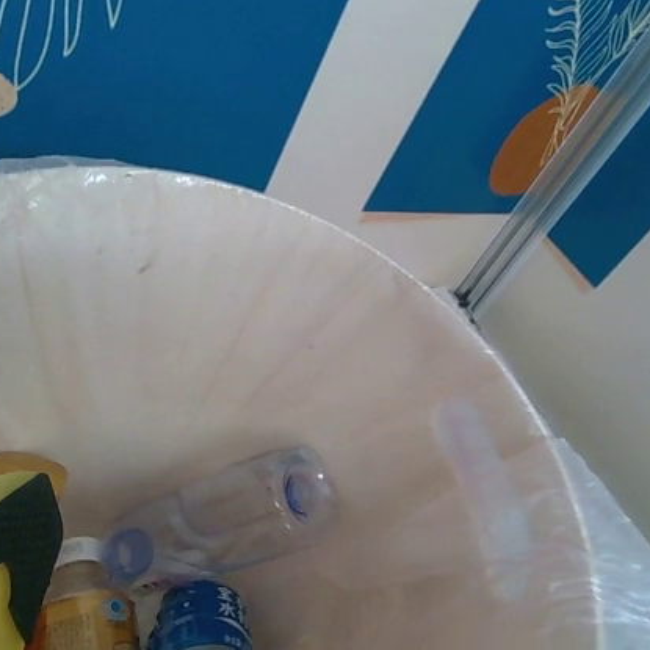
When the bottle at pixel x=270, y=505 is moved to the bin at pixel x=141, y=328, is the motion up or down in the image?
up
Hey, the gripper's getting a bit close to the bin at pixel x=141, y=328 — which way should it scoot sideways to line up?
left
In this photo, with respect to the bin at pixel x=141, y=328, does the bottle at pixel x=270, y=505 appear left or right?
right
